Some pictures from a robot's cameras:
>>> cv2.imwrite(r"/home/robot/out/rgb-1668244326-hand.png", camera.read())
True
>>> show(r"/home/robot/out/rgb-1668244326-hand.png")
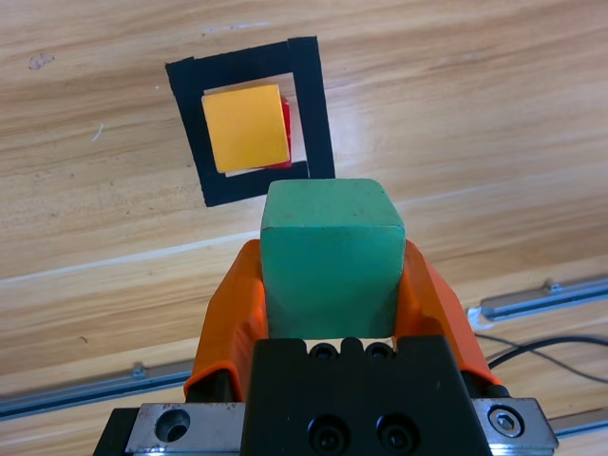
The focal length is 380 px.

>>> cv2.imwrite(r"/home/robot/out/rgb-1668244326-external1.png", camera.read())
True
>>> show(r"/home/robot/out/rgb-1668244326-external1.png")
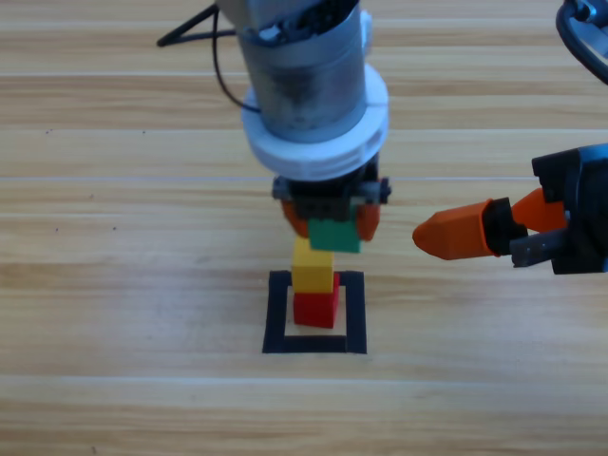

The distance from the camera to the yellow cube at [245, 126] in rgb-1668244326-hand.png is 18.7 centimetres.
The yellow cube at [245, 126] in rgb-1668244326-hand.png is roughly 3.9 centimetres across.
